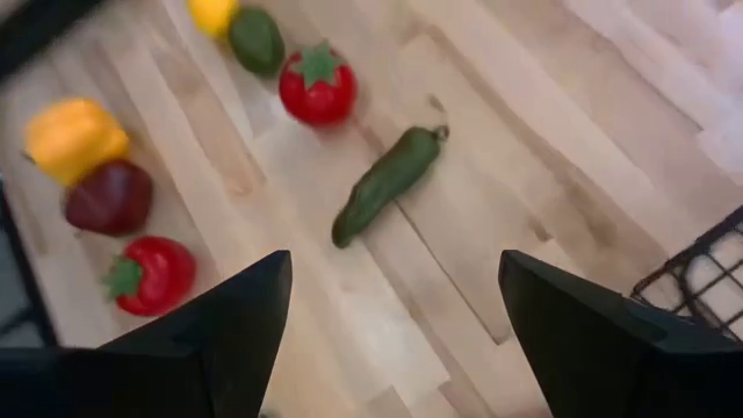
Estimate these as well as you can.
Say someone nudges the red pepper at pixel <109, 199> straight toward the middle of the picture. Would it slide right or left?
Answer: Right.
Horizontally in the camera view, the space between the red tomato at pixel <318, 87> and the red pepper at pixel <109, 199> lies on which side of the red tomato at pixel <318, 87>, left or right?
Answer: Left.
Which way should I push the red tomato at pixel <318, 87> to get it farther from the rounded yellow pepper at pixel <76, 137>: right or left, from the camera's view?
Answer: Right.
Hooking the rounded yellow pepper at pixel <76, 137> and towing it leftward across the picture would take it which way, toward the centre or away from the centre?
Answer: Away from the centre.
